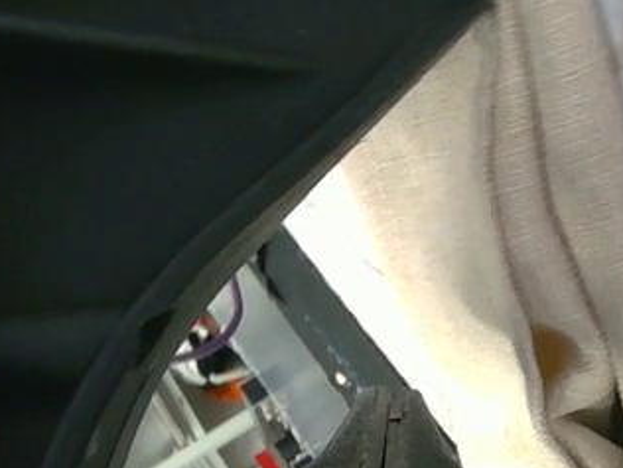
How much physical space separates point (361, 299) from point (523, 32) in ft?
0.710

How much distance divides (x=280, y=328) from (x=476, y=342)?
0.415 meters

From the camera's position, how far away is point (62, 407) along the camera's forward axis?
9.6cm

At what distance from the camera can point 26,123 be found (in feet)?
0.351

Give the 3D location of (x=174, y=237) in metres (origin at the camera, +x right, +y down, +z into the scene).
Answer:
(-0.018, 0.001, 0.106)

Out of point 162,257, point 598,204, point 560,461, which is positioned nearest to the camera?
point 162,257

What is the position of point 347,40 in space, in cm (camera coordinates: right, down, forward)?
(0.6, -2.8, 11.8)

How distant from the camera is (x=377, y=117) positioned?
12.0cm

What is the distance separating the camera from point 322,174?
0.391 feet

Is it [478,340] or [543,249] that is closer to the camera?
[543,249]

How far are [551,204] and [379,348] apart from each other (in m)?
0.225

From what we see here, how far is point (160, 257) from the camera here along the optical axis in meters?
0.105

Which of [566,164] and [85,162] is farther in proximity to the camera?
[566,164]

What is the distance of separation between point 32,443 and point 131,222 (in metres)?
0.030

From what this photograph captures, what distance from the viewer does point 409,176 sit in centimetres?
16.8

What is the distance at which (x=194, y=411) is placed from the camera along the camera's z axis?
2312 millimetres

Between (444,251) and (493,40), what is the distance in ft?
0.165

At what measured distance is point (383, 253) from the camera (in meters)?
0.189

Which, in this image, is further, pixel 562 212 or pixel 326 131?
pixel 562 212

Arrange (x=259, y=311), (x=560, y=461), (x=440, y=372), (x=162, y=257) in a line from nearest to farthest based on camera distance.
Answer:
1. (x=162, y=257)
2. (x=560, y=461)
3. (x=440, y=372)
4. (x=259, y=311)

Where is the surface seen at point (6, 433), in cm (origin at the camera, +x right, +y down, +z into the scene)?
(-3.6, 2.4, 9.7)

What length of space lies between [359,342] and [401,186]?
22.0 cm

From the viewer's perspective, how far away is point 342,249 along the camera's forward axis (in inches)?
12.77
